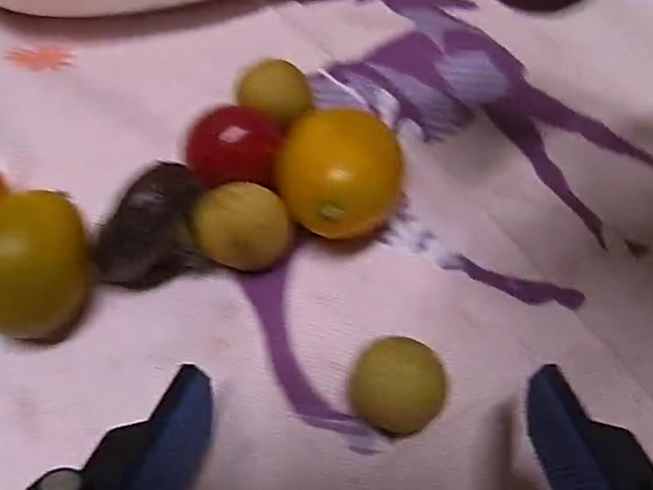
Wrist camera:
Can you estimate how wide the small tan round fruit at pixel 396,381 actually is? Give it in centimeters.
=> 2
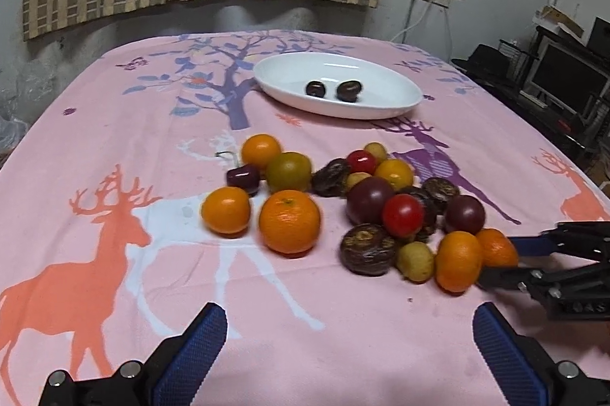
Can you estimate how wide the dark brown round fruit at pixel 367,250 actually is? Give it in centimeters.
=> 4
